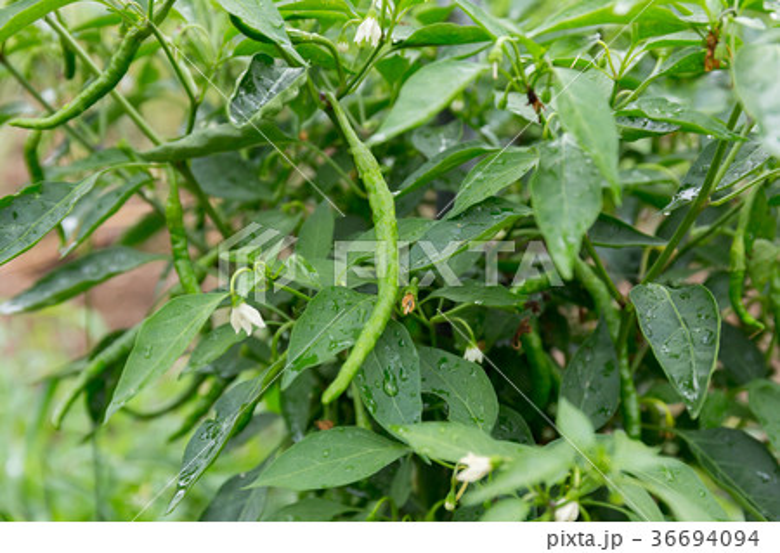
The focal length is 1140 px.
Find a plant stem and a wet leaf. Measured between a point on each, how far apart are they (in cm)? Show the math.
Plant stem: at (695, 205), depth: about 52.9 cm
Wet leaf: at (331, 460), depth: about 49.1 cm
Difference across the image: about 20.1 cm
Depth difference = 52.9 - 49.1 = 3.8 cm
Distance = sqrt(difference across the image^2 + depth difference^2) = sqrt(20.1^2 + 3.8^2) = 20.5 cm
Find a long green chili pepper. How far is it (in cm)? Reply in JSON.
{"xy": [389, 253], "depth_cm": 49.0}
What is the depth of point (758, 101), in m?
0.407
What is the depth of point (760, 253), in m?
0.602
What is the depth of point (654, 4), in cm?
46.5
